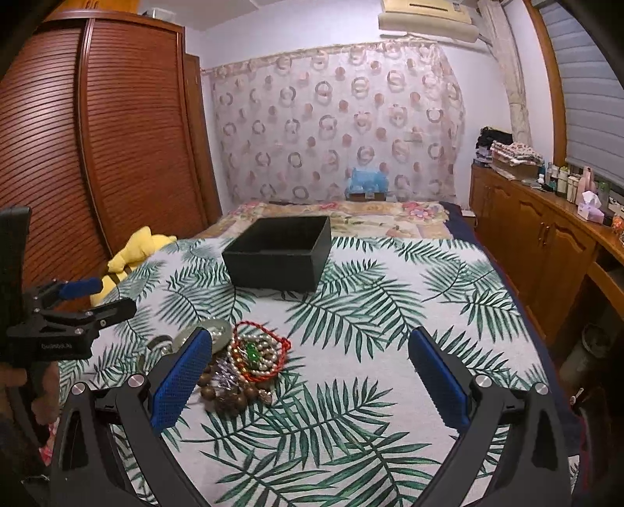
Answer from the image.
The distance from the camera to point (120, 327) comes out to 0.3 m.
The distance between the lens and point (317, 198) is 2.2 m.
Measured from the camera, point (355, 80) is 1.6 m away.
